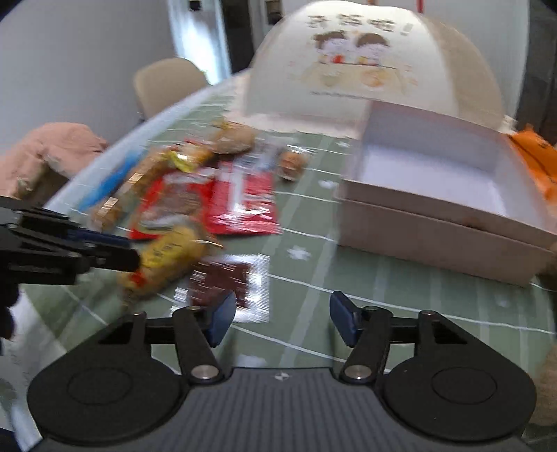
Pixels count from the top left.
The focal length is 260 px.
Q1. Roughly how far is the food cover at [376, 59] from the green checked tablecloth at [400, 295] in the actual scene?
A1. Looks like 13.7 inches.

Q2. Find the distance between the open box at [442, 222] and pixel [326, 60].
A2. 13.0 inches

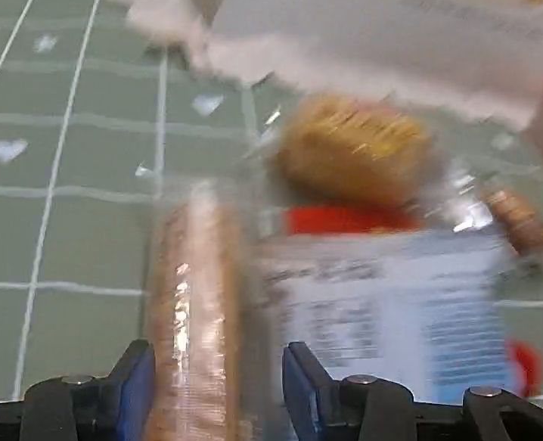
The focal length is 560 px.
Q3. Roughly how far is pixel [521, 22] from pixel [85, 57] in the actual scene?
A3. Looks like 11.9 inches.

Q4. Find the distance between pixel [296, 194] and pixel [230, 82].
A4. 3.6 inches

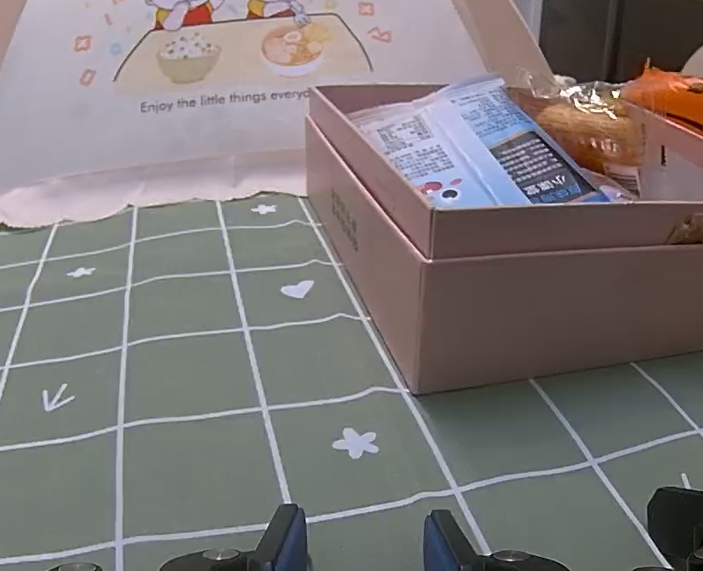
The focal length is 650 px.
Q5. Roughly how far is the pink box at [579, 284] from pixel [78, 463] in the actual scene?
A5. Looks like 6.9 inches.

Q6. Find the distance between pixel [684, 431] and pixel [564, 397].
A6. 1.8 inches

